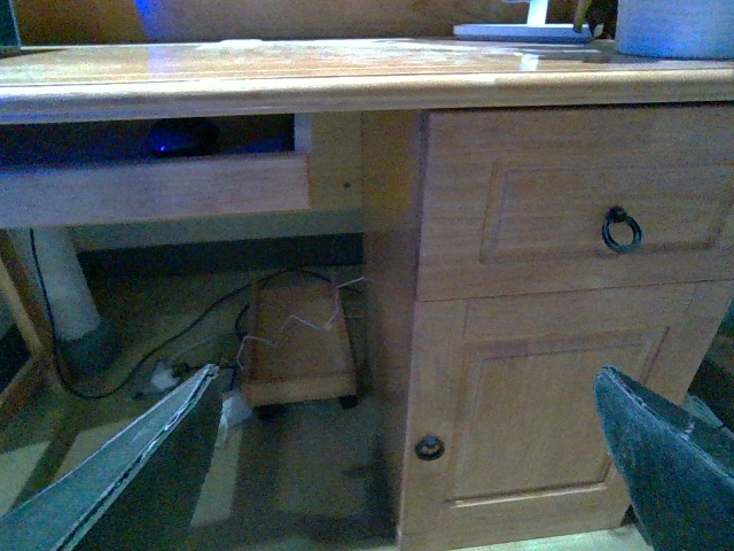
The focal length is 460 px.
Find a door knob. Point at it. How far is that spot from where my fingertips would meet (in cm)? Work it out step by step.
Where the fingertips would meet: pixel (403, 383), depth ~ 10.0 cm
Door knob: pixel (430, 445), depth ~ 61.8 cm
Forward = object depth - fingertip depth = 61.8 - 10.0 = 51.8 cm
Right of the fingertips ~ 7.8 cm
Down from the fingertips ~ 20.1 cm
Straight-line distance = sqrt(forward**2 + right**2 + down**2) = sqrt(51.8**2 + 7.8**2 + 20.1**2) = 56.1 cm
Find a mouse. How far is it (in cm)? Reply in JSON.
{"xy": [176, 138], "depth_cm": 37.8}
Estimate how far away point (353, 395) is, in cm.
108.1
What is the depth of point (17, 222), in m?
0.367
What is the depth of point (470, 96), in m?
0.366
